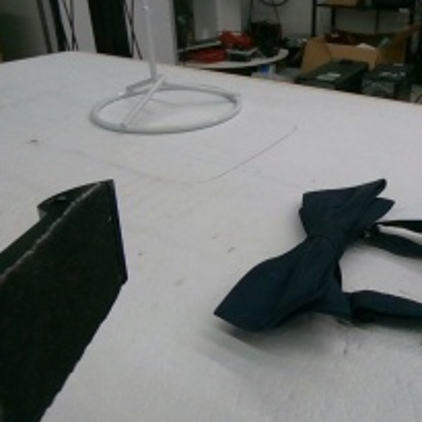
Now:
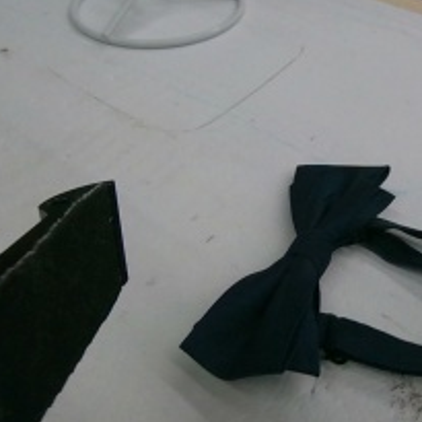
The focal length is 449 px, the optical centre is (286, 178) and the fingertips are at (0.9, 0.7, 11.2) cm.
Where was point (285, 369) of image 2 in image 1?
[313, 312]
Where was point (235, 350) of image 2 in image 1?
[265, 309]
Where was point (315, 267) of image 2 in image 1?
[331, 244]
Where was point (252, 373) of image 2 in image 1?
[283, 323]
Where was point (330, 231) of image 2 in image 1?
[341, 223]
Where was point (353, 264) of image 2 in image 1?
[366, 258]
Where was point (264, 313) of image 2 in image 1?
[288, 282]
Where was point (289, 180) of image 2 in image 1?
[297, 205]
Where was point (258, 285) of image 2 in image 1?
[279, 264]
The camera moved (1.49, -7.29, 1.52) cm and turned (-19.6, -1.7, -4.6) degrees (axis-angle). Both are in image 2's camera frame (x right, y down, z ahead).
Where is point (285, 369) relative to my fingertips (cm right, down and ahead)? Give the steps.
Match in image 1: (313, 312)
Lens distortion: small
With the camera's turn undone = (313, 312) rotated by (19.6, 1.7, 4.6) degrees = (321, 157)
Parallax in y = 157 − 369 = -212 px
Pixels from centre = 157 − 178 = -21 px
Depth = (focal length × move down − pixels from centre × move ahead) ÷ parallax = (449 × (-7.29) − (-21) × 1.52) ÷ (-212) = (-3273.21 − (-31.92)) ÷ (-212) = -3241.29 ÷ (-212) = 15.3 cm
Right of the camera = (x − centre x) × depth ÷ focal length = (285 − 286) × 15.3 ÷ 449 = 0.0 cm
Down from the camera = (y − centre y) × depth ÷ focal length = (369 − 178) × 15.3 ÷ 449 = 6.5 cm
From the fingertips = (right, down, depth) − fingertips = (0.0, 6.5, 15.3) − (0.9, 0.7, 11.2) = (-0.9, 5.8, 4.1) cm
Between the fingers? no
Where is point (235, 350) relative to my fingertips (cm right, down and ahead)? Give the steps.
Match in image 1: (265, 309)
Lens distortion: small
With the camera's turn undone = (265, 309) rotated by (19.6, 1.7, 4.6) degrees = (275, 150)
Parallax in y = 150 − 350 = -200 px
Pixels from centre = 150 − 178 = -28 px
Depth = (focal length × move down − pixels from centre × move ahead) ÷ parallax = (449 × (-7.29) − (-28) × 1.52) ÷ (-200) = (-3273.21 − (-42.56)) ÷ (-200) = -3230.65 ÷ (-200) = 16.2 cm
Right of the camera = (x − centre x) × depth ÷ focal length = (235 − 286) × 16.2 ÷ 449 = -1.8 cm
Down from the camera = (y − centre y) × depth ÷ focal length = (350 − 178) × 16.2 ÷ 449 = 6.2 cm
From the fingertips = (right, down, depth) − fingertips = (-1.8, 6.2, 16.2) − (0.9, 0.7, 11.2) = (-2.7, 5.5, 5.0) cm
Between the fingers? no
